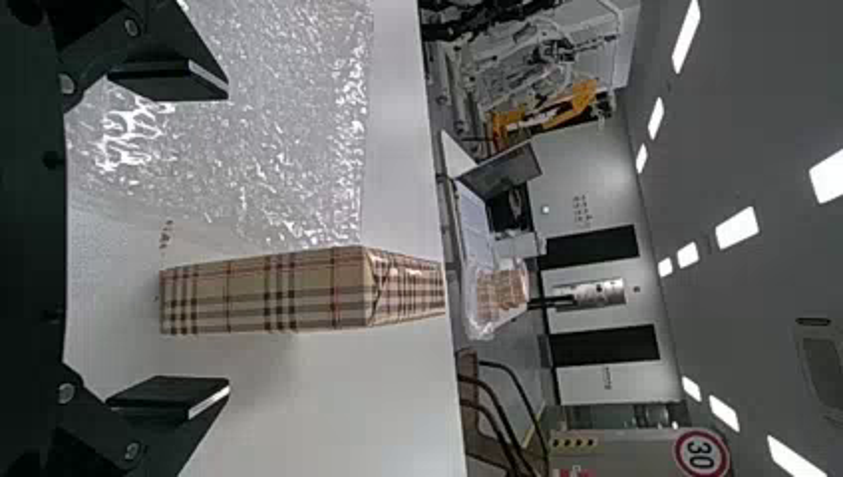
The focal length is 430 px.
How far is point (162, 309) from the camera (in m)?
0.19
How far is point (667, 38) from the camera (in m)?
4.85
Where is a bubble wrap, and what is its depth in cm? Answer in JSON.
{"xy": [243, 163], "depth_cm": 25.6}
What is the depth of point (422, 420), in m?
0.45
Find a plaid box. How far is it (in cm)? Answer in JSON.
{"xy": [340, 287], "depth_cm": 16.5}
